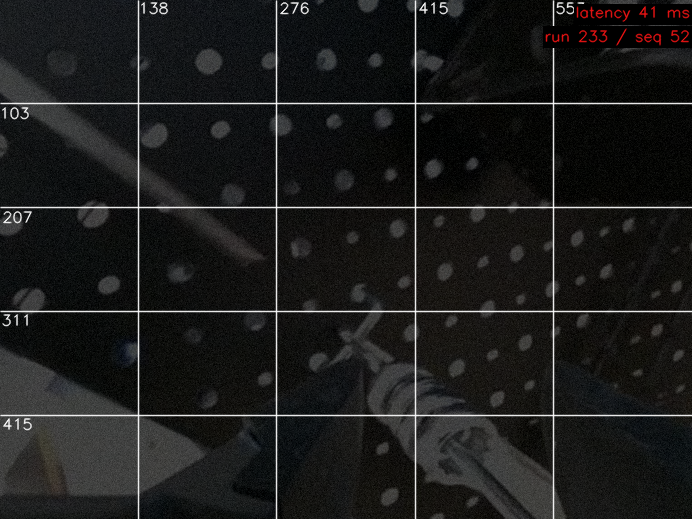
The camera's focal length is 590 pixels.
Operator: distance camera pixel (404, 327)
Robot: 0.202 m.
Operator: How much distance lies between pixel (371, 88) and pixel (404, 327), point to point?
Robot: Estimated: 0.080 m.
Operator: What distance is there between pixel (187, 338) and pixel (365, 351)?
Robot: The distance is about 0.057 m.
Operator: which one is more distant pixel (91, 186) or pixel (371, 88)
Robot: Pixel (371, 88), it's more distant.
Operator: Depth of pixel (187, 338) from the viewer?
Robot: Depth: 0.165 m.
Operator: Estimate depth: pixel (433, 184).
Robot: Close to 0.205 m.
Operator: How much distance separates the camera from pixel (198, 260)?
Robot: About 0.165 m.
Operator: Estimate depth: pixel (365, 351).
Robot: 0.190 m, roughly.
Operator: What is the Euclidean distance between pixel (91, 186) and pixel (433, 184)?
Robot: About 0.108 m, straight-line.
